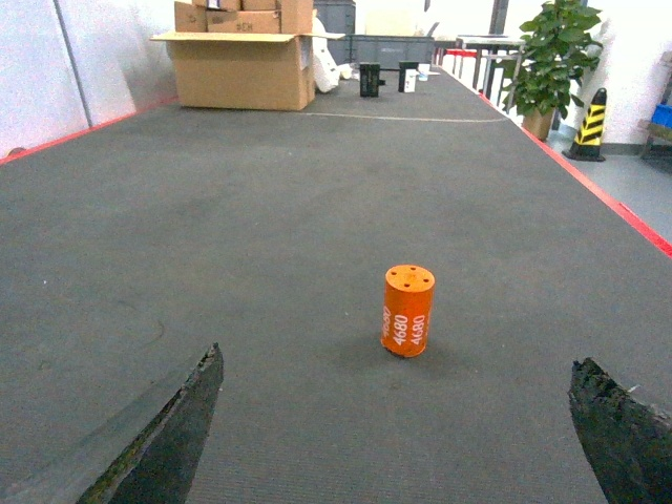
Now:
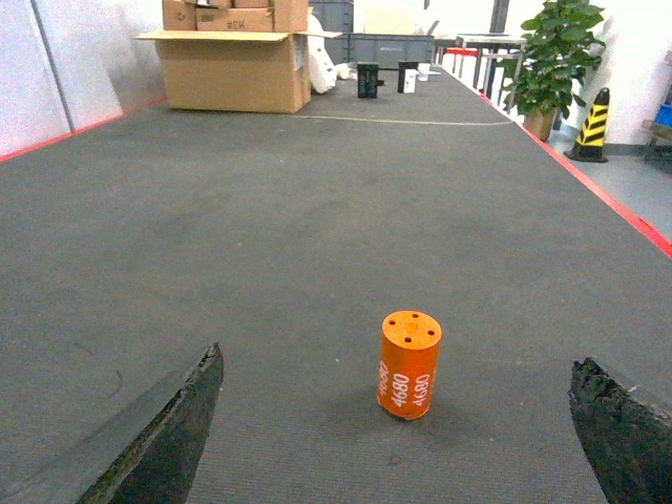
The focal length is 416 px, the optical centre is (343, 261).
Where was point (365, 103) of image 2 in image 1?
[368, 101]
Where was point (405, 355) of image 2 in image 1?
[405, 297]
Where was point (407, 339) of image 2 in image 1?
[406, 285]
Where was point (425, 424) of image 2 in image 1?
[421, 360]
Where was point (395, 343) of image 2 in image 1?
[396, 288]
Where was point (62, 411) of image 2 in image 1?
[116, 350]
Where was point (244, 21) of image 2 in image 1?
[252, 23]
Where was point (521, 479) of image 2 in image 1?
[500, 398]
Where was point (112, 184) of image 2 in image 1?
[135, 173]
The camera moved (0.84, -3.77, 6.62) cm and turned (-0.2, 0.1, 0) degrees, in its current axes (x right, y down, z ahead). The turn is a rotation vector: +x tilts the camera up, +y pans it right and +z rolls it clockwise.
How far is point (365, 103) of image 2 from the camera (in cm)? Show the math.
Same point in image 1: (368, 101)
Lens distortion: small
Without the rotation = (368, 101) rotated by (0.2, -0.1, 0) degrees = (367, 99)
Shift in y = 99 - 103 = -4 px, too small to triangulate
Estimated depth ≈ 162.8 cm
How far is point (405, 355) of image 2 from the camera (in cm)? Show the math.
Same point in image 1: (405, 297)
Lens distortion: small
Without the rotation = (405, 297) rotated by (0.2, -0.1, 0) degrees = (404, 296)
Shift in y = 296 - 355 = -59 px
Pixels from centre = 296 - 261 = 35 px
Depth = (focal length * move down - pixels from centre * move ahead) / shift = (416 * (-3.77) - 35 * 6.62) / (-59) = (-1568.32 - 231.7) / (-59) = -1800.02 / (-59) = 30.5 cm
